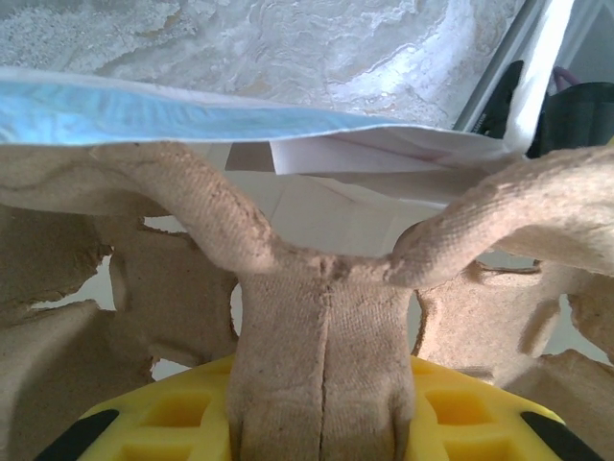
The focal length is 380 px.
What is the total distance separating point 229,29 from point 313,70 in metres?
0.077

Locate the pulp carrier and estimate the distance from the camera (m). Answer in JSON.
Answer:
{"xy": [322, 327], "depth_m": 0.059}

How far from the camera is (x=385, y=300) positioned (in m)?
0.062

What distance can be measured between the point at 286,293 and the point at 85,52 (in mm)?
291

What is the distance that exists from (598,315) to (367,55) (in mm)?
317

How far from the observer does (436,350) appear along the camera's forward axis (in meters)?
0.098

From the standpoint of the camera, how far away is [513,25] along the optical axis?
0.422 m

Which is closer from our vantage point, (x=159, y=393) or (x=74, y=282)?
(x=159, y=393)

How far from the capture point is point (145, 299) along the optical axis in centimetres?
10.0

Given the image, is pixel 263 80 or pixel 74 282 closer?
pixel 74 282

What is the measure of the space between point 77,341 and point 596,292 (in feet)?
0.449

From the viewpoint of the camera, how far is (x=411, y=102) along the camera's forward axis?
37.8 cm

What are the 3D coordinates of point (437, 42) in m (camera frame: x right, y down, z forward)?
(0.129, -0.193, 0.382)

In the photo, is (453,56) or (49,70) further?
(453,56)

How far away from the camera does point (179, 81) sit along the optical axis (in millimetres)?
291

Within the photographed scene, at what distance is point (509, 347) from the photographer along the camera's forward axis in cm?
10.4

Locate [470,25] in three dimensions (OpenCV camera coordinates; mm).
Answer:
(169, -218, 396)

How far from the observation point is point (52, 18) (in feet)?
0.834
